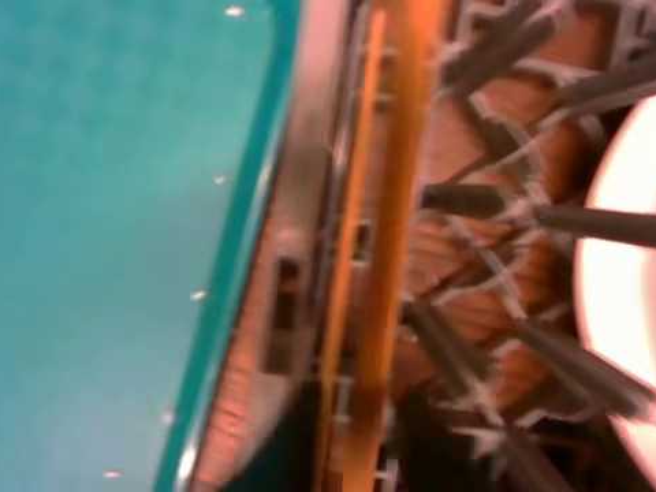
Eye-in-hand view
Of point (417,406) and point (164,272), the camera is farther from point (164,272).
Point (417,406) and point (164,272) are 159 millimeters apart.
Point (321,105) sits 196 millimeters from the camera.
The z-distance from the camera to point (172,417) is 217 millimeters.
The camera is separated from point (504,347) by 210 millimeters.
